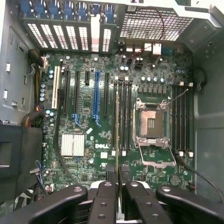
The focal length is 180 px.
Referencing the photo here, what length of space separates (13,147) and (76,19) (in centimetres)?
20.7

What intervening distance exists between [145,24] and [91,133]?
0.23 m

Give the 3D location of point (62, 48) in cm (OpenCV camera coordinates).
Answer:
(-10.0, -12.9, 37.2)

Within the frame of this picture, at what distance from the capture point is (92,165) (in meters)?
0.36

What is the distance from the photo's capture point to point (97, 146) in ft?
1.21

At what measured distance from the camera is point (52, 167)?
1.173 ft

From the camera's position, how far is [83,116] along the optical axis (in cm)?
37.4

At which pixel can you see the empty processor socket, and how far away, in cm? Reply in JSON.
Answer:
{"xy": [151, 123], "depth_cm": 38.1}

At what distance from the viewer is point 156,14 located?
0.947 feet

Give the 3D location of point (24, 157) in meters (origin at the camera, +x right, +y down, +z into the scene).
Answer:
(-0.124, 0.065, 0.257)

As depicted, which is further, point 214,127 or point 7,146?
point 214,127

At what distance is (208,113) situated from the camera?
13.78 inches

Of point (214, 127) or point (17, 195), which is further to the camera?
point (214, 127)

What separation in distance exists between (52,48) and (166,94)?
25.6cm

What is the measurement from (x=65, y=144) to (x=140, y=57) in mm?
240

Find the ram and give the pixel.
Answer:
(116, 122)

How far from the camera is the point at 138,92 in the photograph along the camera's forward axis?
0.39 m

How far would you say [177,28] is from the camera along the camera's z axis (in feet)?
1.07

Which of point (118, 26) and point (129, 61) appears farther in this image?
point (129, 61)
